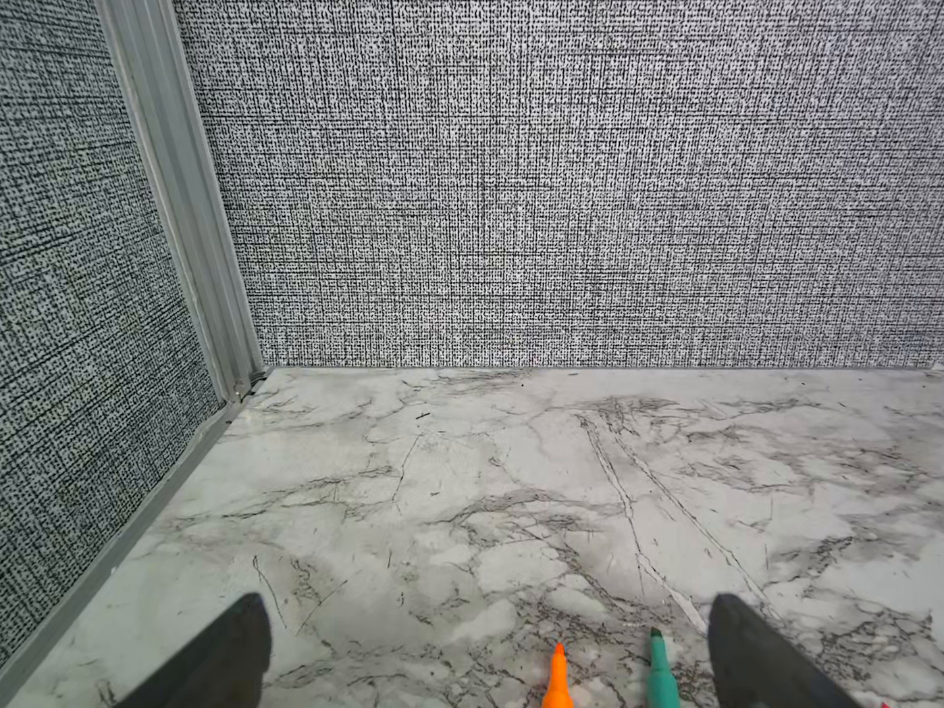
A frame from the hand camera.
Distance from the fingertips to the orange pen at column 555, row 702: 17 cm.
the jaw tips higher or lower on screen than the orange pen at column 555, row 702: Higher.
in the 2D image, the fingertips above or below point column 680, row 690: Above.
